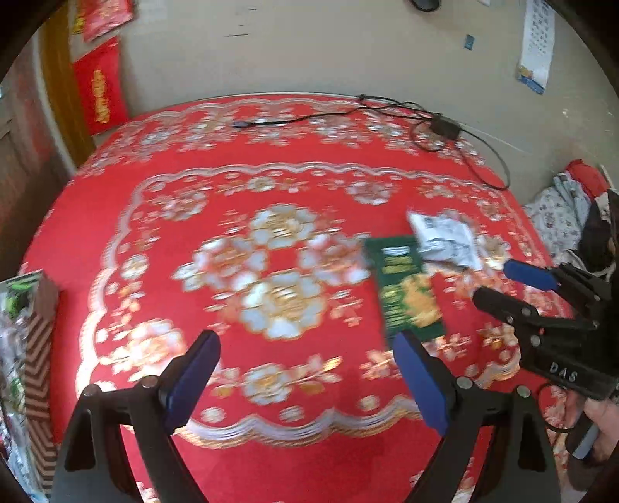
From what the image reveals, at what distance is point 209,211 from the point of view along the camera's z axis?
0.216m

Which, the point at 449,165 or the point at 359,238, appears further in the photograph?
the point at 449,165

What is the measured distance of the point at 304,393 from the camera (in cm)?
13.9

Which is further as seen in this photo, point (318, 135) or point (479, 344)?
point (318, 135)

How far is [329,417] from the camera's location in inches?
5.16

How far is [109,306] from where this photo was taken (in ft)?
0.501

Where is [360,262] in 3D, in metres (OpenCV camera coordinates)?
(0.047, -0.004, 0.197)

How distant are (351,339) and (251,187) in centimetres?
17.9

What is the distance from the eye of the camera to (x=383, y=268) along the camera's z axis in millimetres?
183

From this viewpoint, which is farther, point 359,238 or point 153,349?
point 359,238

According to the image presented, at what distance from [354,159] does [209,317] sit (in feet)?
0.834

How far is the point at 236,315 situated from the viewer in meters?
0.164

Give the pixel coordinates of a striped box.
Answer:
[36, 340]

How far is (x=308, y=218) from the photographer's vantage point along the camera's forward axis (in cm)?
21.9

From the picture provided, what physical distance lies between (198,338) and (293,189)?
18.7 cm

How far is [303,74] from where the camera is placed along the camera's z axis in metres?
0.404

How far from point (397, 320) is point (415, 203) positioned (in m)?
0.153

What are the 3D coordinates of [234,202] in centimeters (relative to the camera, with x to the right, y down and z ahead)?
(-7.1, -6.4, 22.4)
